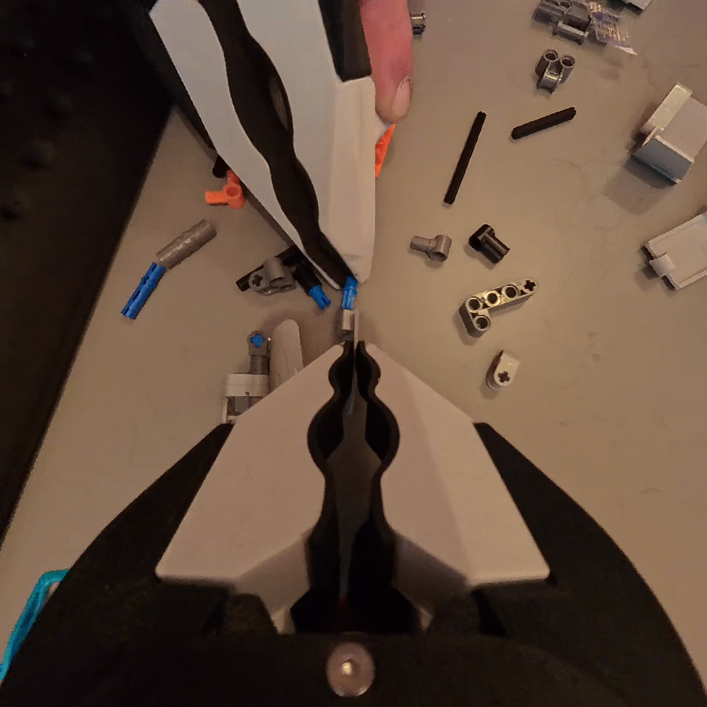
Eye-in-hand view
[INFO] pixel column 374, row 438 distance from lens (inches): 4.3
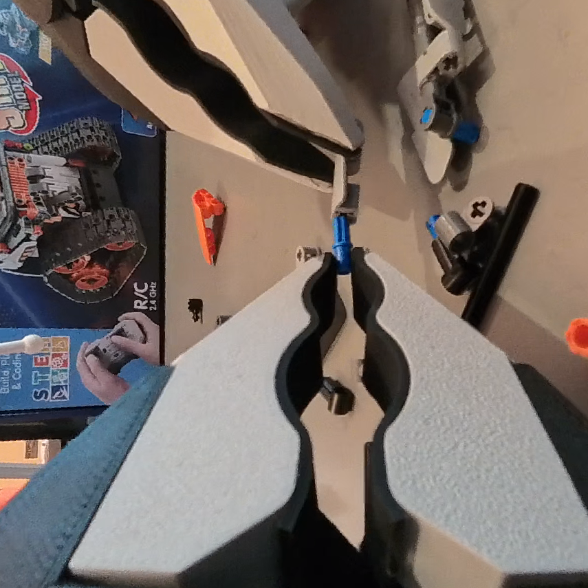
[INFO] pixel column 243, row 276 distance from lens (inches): 11.9
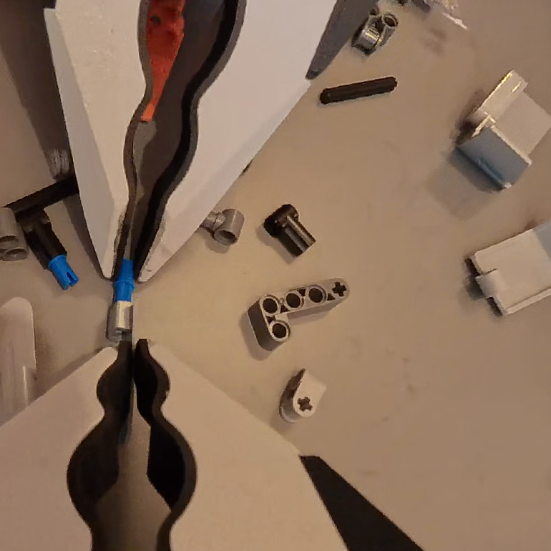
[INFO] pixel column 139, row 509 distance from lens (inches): 5.5
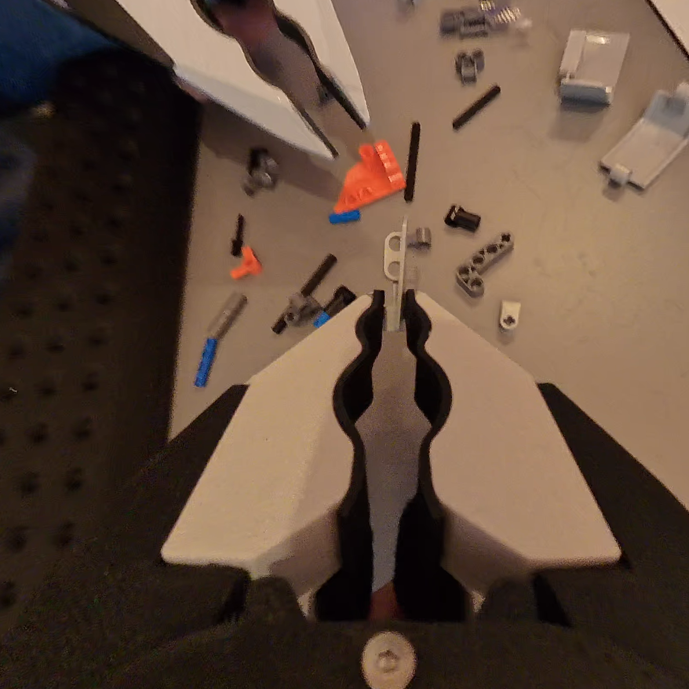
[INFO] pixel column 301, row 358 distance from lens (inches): 4.1
